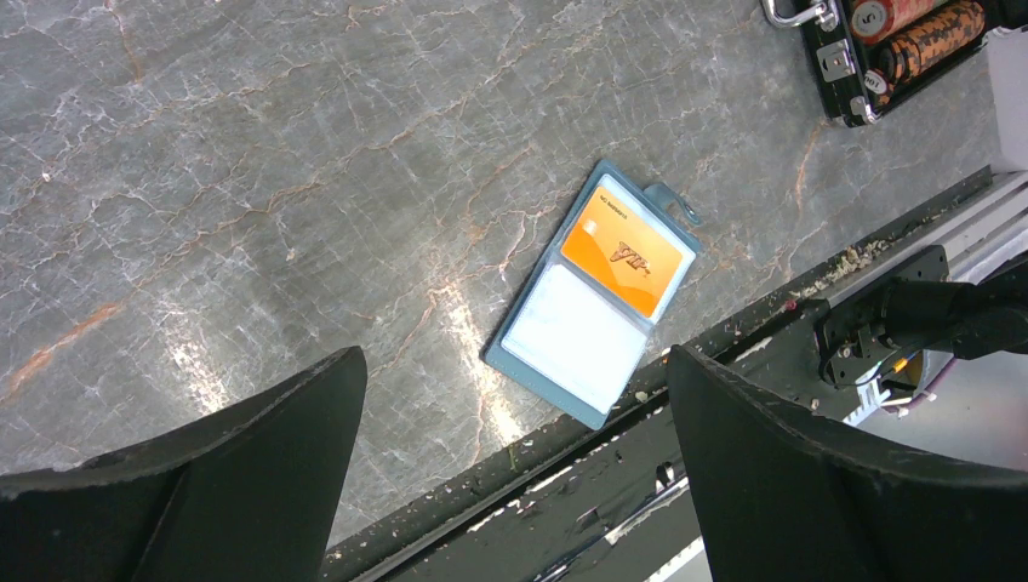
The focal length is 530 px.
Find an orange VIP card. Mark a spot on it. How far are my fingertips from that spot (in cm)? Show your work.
Where the fingertips would meet: at (515, 358), depth: about 14.9 cm
Orange VIP card: at (615, 247), depth: about 35.5 cm
Ahead = object depth - fingertip depth = 35.5 - 14.9 = 20.6 cm
Right of the fingertips: about 6.5 cm
Down from the fingertips: about -4.9 cm
Distance = sqrt(ahead^2 + right^2 + down^2) = sqrt(20.6^2 + 6.5^2 + (-4.9)^2) = 22.1 cm
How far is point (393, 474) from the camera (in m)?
0.31
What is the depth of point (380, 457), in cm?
30.5
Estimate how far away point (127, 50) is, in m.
0.24
